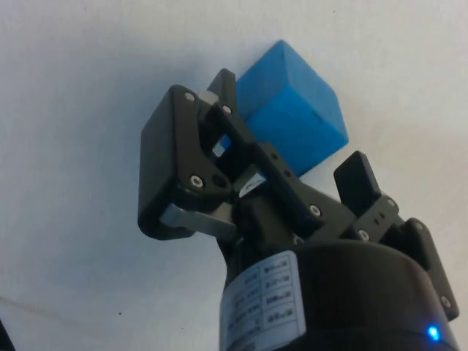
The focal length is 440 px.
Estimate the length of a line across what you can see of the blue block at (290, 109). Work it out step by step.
Physical size ≈ 6.7 cm
Endpoints: (251, 68), (332, 153)
Size in the image = √((332 - 251)² + (153 - 68)²) = 117 px
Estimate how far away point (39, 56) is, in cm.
25.5
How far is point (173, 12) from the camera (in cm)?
23.8
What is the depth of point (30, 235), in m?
0.361
